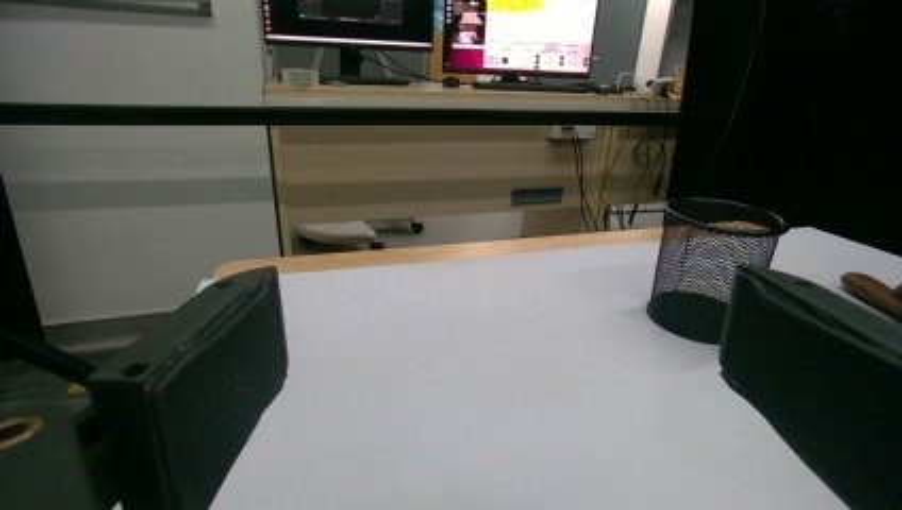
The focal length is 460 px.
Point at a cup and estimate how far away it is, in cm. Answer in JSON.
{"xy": [711, 264], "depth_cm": 35.0}
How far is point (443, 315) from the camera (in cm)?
39.7
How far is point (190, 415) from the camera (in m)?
0.061
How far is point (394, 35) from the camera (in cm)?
171.1
